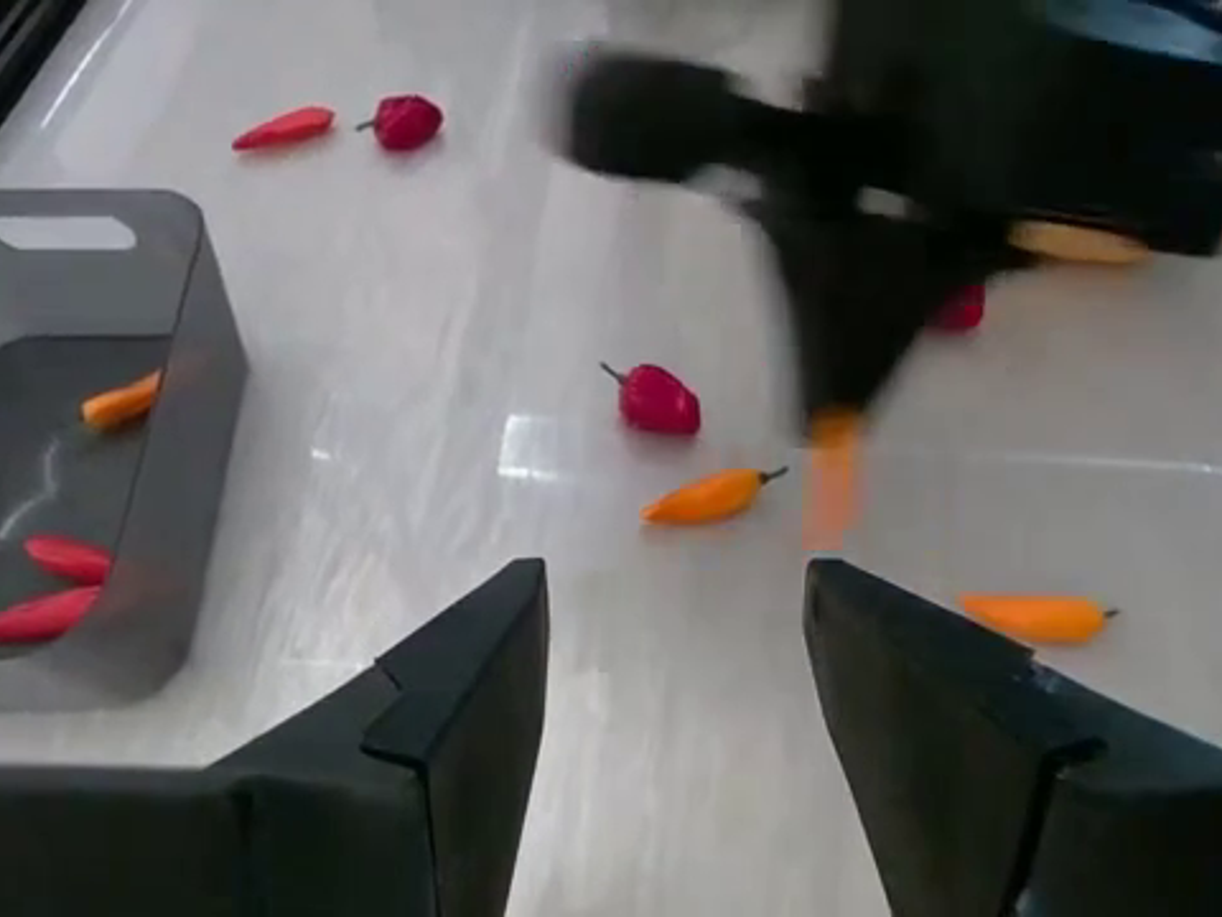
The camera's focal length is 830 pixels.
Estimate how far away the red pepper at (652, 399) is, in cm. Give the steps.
True span ≈ 3.4 cm
Edge pixels: (619, 399), (696, 399)
Apparent span = 696 - 619 = 77 px
Distance from the camera = focal length · true span / apparent span = 830 · 3.4 / 77 = 36.6 cm
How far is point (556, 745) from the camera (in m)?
0.308
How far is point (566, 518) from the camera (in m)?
0.356
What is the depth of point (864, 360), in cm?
24.1
